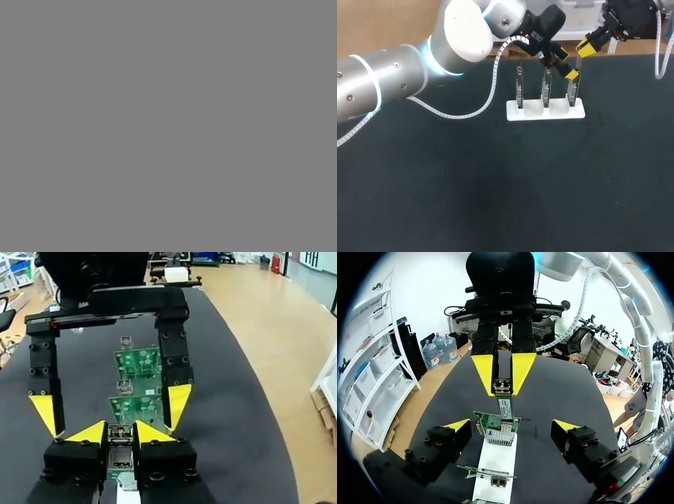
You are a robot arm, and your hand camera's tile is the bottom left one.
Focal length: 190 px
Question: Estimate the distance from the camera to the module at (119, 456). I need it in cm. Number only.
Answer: 11.6

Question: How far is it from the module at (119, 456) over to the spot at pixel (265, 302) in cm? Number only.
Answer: 277.1

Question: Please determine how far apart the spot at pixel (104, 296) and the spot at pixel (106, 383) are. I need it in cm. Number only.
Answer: 29.5

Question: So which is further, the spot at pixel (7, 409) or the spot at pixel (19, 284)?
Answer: spot at pixel (19, 284)

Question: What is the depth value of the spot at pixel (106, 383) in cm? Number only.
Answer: 40.1

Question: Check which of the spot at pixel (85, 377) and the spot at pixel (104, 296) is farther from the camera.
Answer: spot at pixel (85, 377)

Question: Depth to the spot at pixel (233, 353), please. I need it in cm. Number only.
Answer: 45.7

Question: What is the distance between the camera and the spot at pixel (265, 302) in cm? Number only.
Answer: 226.6

